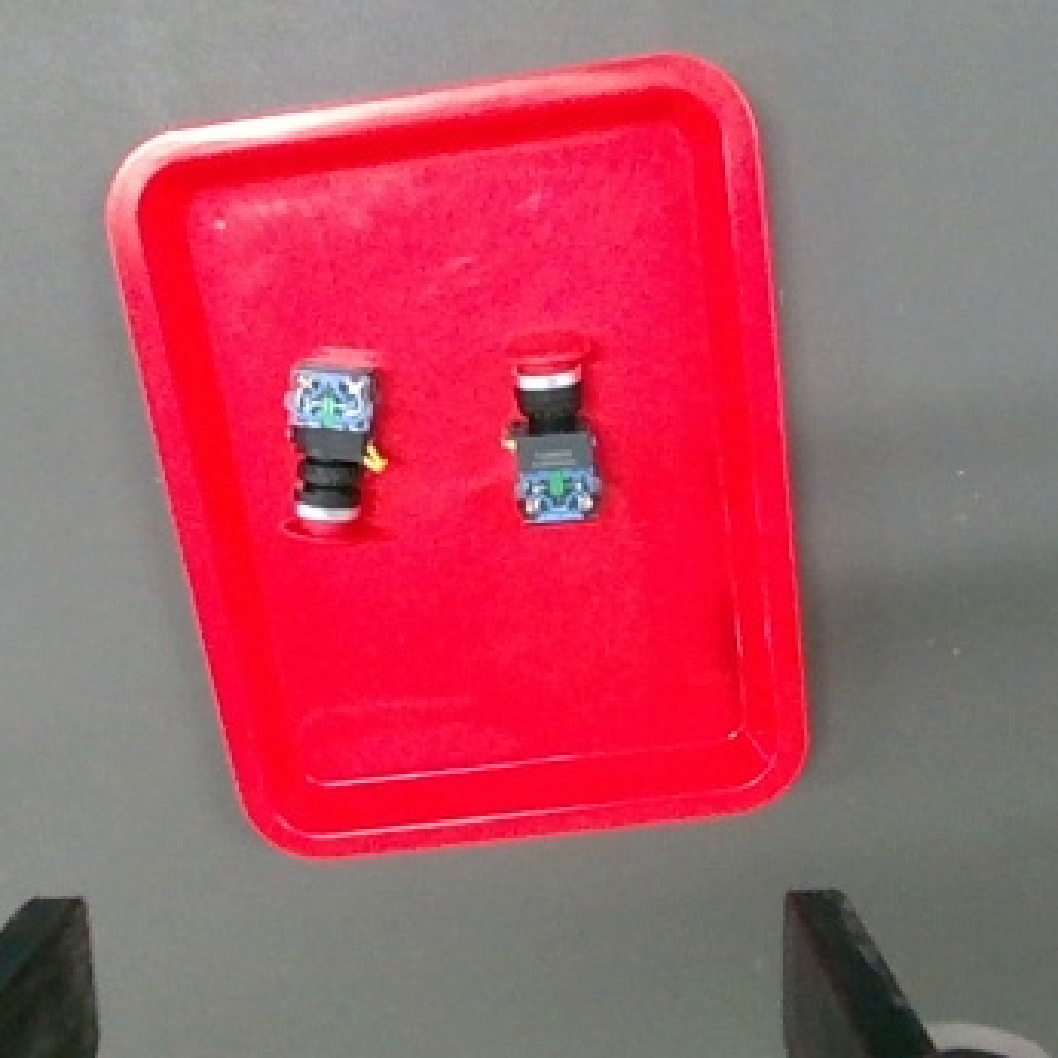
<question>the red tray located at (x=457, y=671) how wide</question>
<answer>26.5 centimeters</answer>
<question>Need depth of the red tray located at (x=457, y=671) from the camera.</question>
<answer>56.3 centimeters</answer>
